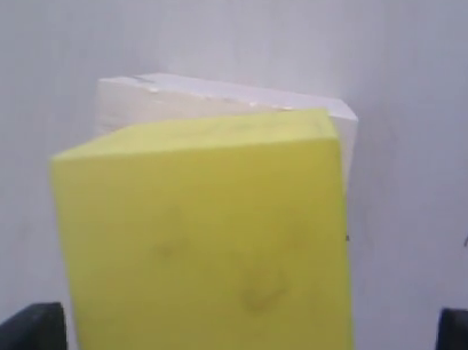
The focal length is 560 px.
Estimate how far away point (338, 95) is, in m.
0.241
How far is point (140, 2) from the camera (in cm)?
23.9
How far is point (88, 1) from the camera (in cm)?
24.1
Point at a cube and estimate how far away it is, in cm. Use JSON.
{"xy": [203, 225], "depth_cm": 11.2}
